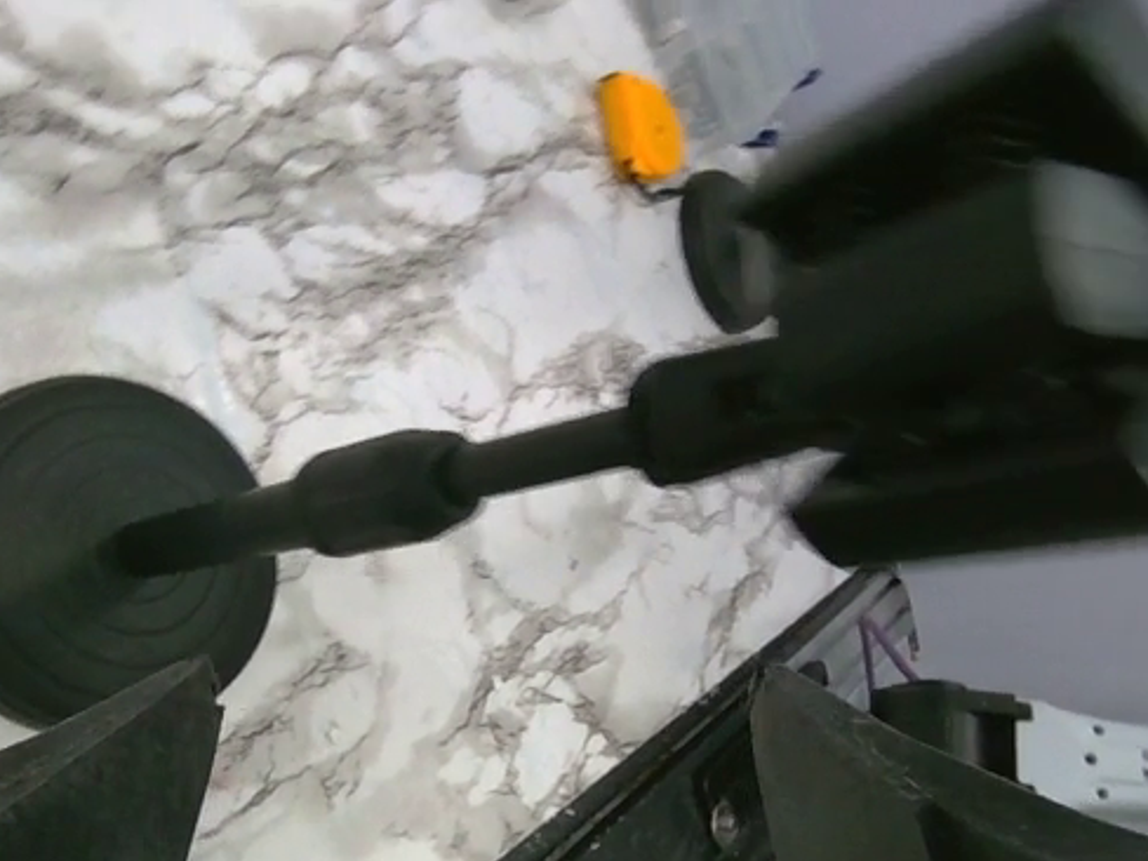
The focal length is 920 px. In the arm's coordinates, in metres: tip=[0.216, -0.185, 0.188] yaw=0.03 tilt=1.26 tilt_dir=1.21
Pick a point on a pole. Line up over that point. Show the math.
Pole: pixel (396, 490)
Going straight down, the gripper lands at: (29, 716)
Error right in the image ~ 0.008 m
Error up in the image ~ 0.041 m
Image right, in the arm's axes = (cos(yaw), sin(yaw)) = (cos(0.03), sin(0.03)) = (1.000, 0.030)
Image up, in the arm's axes = (-sin(yaw), cos(yaw)) = (-0.030, 1.000)
Move = error right * image right + error up * image up = 0.008 * (1.000, 0.030) + 0.041 * (-0.030, 1.000) = (0.007, 0.041) m
New position = tip + move = (0.216, -0.185) + (0.007, 0.041) = (0.223, -0.144) m
Length of the move = sqrt(0.007**2 + 0.041**2) = 0.042 m
Lined up before the move (within 0.02 m)? 0.042 >= 0.02, so no
